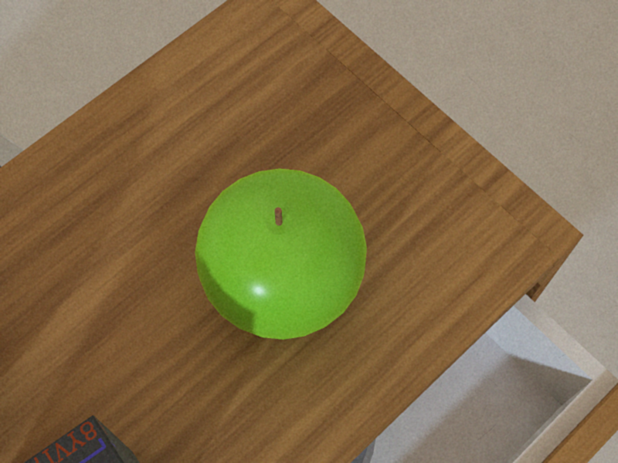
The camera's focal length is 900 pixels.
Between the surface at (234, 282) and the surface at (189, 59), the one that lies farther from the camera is the surface at (189, 59).
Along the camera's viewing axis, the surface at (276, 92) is 40.8 cm out.
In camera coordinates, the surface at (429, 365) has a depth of 35.9 cm.
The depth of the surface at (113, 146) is 39.8 cm.
